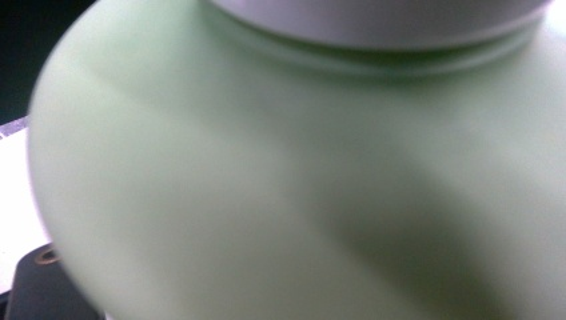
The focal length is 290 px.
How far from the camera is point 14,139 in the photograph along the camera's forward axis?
0.353 meters

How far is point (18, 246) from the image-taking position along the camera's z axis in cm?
27.3
